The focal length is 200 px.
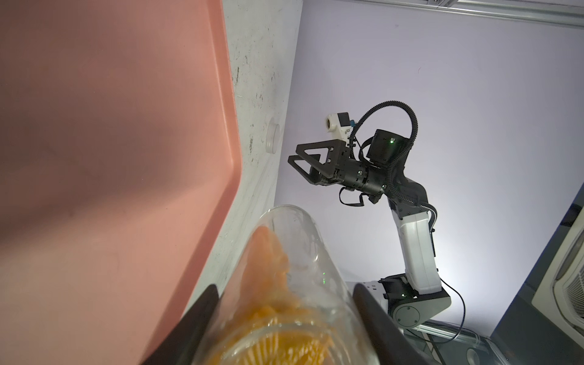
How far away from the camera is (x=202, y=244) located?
21.3cm

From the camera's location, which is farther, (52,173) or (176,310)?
(176,310)

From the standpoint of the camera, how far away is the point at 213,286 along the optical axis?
9.5 centimetres

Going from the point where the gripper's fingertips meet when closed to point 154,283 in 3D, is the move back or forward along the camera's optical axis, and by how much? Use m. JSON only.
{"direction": "forward", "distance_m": 0.058}

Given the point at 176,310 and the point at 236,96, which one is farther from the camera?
the point at 236,96

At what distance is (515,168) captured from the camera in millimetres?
655

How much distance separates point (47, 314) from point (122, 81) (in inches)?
3.97

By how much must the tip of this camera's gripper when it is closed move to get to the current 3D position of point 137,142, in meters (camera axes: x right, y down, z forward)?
(-0.084, -0.070, 0.020)

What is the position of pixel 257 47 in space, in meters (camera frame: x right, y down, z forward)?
(-0.042, -0.173, 0.286)

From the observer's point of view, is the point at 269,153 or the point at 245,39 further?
the point at 269,153

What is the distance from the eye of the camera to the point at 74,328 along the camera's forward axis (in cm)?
9.8

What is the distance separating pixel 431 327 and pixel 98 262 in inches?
44.06

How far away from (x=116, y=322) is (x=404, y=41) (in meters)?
0.821

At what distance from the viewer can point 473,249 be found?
743mm

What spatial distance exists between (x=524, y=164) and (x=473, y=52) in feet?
1.217

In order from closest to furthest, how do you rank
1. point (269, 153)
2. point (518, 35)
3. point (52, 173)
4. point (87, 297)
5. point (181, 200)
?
point (52, 173) < point (87, 297) < point (181, 200) < point (269, 153) < point (518, 35)

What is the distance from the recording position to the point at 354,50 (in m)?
0.643

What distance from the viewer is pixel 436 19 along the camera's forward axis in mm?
591

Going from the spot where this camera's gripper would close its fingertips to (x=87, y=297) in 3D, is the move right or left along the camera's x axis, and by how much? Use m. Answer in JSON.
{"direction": "left", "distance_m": 0.100}

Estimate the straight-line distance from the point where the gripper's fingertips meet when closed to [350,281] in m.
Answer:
0.801

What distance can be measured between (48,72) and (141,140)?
4.7 cm

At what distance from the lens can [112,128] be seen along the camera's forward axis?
0.327 feet

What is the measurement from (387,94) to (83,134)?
0.745m

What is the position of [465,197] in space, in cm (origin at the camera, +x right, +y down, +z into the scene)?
(61.3, 5.5, 70.1)

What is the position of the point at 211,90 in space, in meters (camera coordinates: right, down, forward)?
(-0.067, -0.073, 0.179)

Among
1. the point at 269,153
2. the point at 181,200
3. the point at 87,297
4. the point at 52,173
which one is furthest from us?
the point at 269,153

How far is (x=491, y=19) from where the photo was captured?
0.572m
